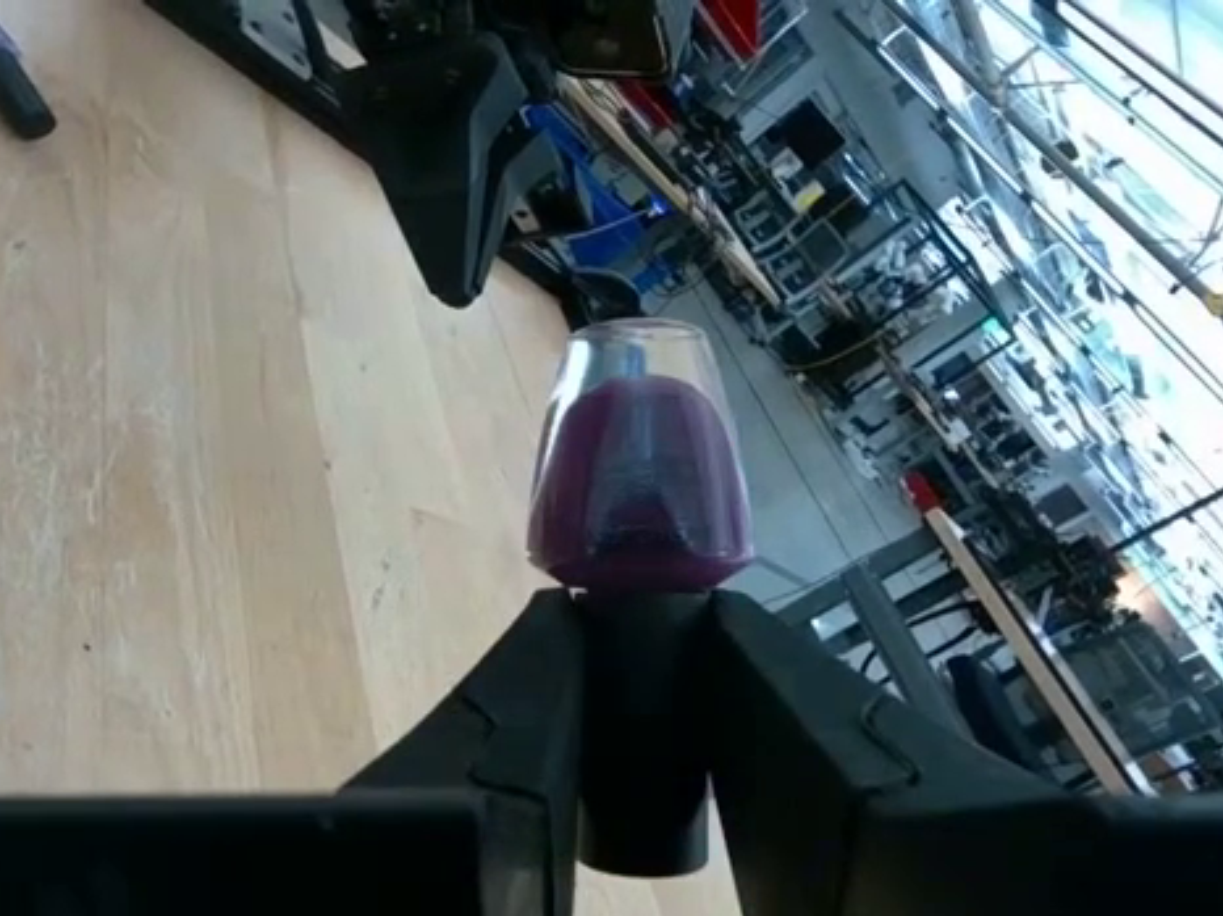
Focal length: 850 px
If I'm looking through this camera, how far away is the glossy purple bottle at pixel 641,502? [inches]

3.7

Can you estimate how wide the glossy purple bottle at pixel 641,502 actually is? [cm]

2.2

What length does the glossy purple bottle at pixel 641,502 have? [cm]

3.2

